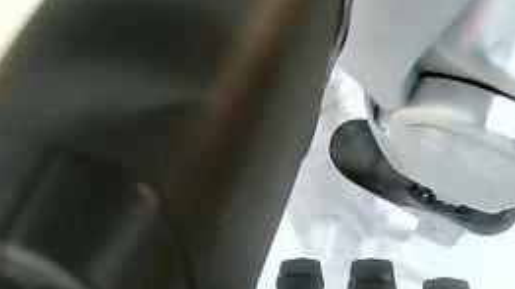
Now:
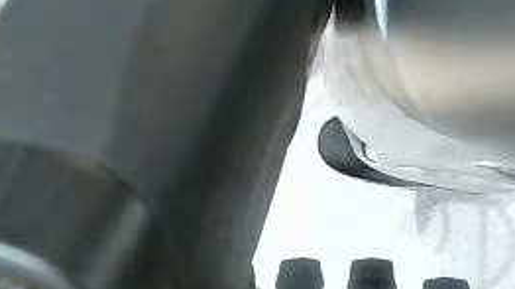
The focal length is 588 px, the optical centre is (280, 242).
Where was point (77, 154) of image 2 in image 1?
moved
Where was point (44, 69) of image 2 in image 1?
moved
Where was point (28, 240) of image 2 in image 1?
moved
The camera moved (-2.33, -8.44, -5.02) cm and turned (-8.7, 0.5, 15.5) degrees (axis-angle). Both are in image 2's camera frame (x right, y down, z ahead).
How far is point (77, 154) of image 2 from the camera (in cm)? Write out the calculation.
In image 1: it moved, so can't triangulate
Depth ≈ 4.7 cm
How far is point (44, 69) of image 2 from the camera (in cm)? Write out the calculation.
In image 1: it moved, so can't triangulate
Depth ≈ 5.0 cm
